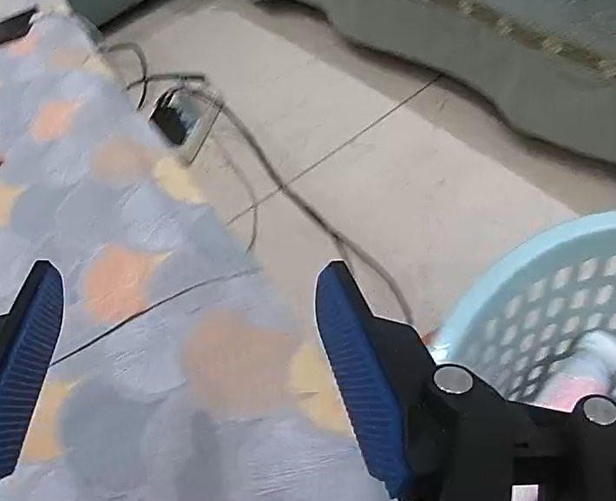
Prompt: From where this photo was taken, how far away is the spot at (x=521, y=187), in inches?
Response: Roughly 29.4 inches.

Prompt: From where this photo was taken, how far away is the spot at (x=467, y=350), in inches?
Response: Roughly 11.7 inches.

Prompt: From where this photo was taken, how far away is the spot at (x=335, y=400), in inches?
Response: Roughly 8.5 inches.

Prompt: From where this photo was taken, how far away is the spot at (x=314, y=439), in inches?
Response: Roughly 7.9 inches.

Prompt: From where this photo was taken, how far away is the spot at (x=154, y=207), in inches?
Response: Roughly 11.6 inches.

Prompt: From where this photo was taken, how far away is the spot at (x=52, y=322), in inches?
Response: Roughly 4.3 inches.

